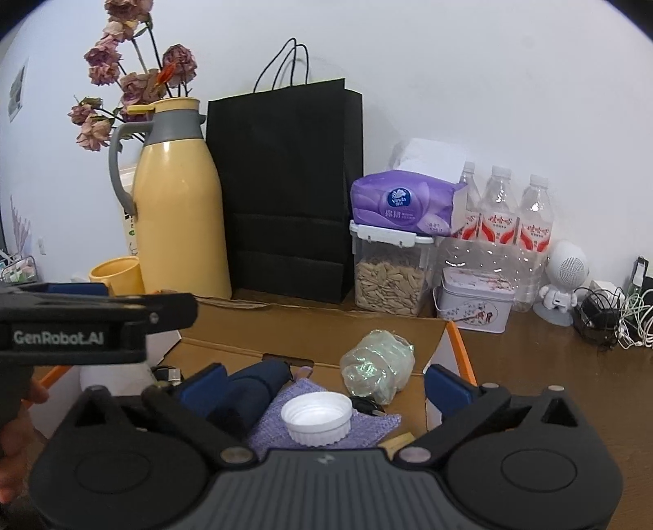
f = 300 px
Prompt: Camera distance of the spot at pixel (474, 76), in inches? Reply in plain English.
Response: The spot at pixel (474, 76) has a depth from the camera of 13.8 inches.

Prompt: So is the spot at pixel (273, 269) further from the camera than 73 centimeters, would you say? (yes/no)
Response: No

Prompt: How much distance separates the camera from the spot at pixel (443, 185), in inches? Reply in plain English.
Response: The estimated depth of the spot at pixel (443, 185) from the camera is 12.7 inches.

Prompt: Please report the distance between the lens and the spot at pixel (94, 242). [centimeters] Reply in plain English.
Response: The distance between the lens and the spot at pixel (94, 242) is 81.2 centimeters.

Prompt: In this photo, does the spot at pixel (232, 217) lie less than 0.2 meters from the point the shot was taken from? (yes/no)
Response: No

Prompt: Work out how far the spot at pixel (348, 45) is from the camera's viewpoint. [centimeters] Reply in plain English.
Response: Along the camera's viewing axis, the spot at pixel (348, 45) is 38.9 centimeters out.

